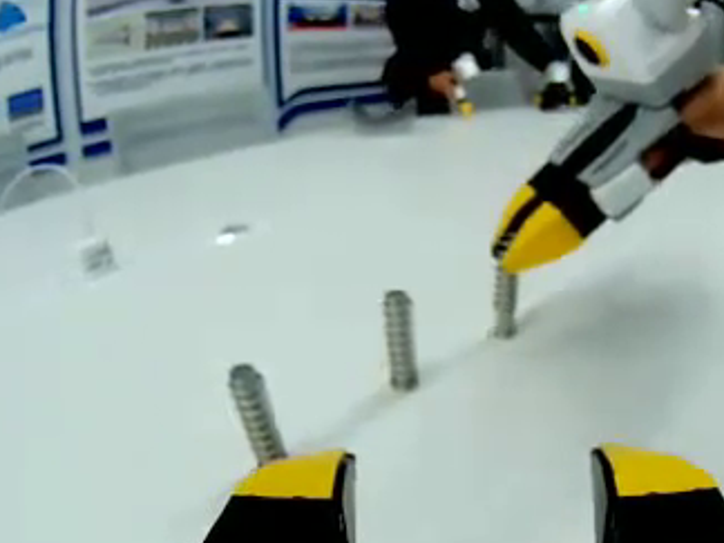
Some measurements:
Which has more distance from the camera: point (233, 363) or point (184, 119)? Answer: Point (184, 119).
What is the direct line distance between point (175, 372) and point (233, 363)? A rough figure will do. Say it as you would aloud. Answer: Forty-one millimetres.
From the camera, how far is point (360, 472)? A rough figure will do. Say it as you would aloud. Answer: Two hundred seven millimetres.
